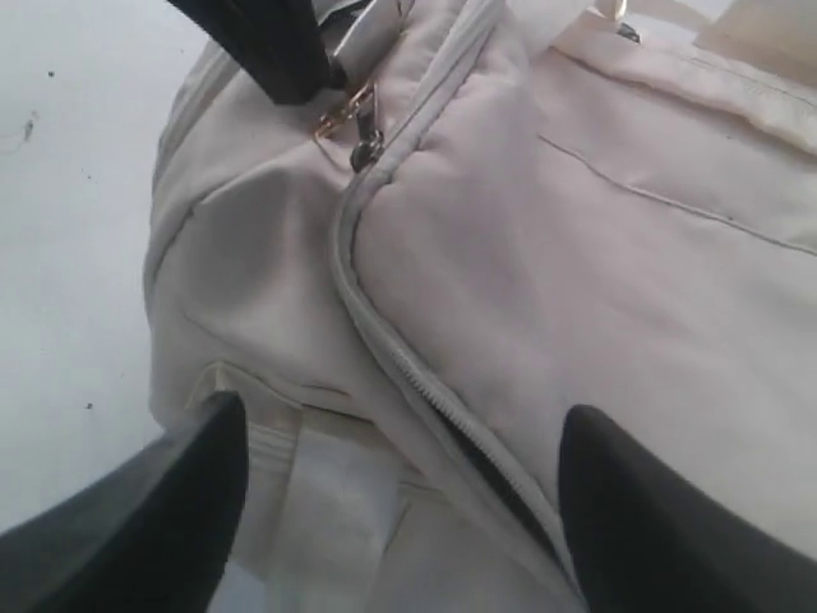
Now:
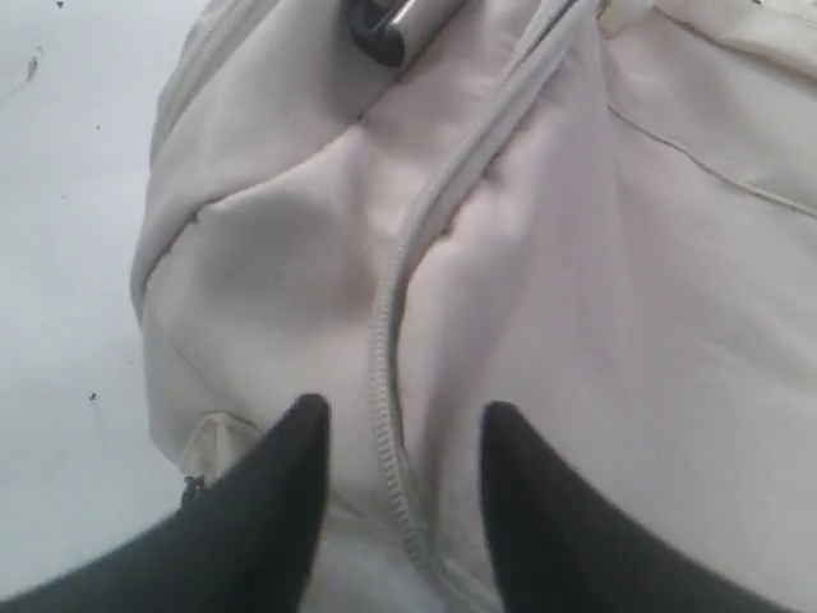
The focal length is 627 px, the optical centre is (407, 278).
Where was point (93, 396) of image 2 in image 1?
[89, 405]
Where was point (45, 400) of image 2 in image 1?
[48, 411]
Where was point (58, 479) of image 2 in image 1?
[62, 478]
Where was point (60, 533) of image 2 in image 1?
hidden
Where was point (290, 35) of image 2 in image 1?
[256, 82]
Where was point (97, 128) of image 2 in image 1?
[88, 177]
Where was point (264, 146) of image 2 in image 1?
[240, 159]
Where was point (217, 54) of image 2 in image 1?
[203, 97]
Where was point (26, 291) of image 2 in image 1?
[28, 319]
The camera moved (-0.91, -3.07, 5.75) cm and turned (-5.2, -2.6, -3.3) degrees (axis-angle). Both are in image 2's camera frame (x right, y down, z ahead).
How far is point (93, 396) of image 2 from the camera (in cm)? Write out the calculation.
Match in image 1: (89, 405)
Lens distortion: small
With the camera's turn undone = (89, 405) rotated by (5.2, 2.6, 3.3) degrees = (123, 328)
Shift in y = 328 - 396 = -68 px
Pixels from centre = 328 - 278 = 50 px
Depth = (focal length × move down - pixels from centre × move ahead) / shift = (627 × (-3.07) - 50 × 5.75) / (-68) = (-1924.89 - 287.5) / (-68) = -2212.39 / (-68) = 32.5 cm
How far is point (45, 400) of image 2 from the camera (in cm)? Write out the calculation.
Match in image 1: (48, 411)
Lens distortion: small
With the camera's turn undone = (48, 411) rotated by (5.2, 2.6, 3.3) degrees = (84, 331)
Shift in y = 331 - 400 = -69 px
Pixels from centre = 331 - 278 = 53 px
Depth = (focal length × move down - pixels from centre × move ahead) / shift = (627 × (-3.07) - 53 × 5.75) / (-69) = (-1924.89 - 304.75) / (-69) = -2229.64 / (-69) = 32.3 cm
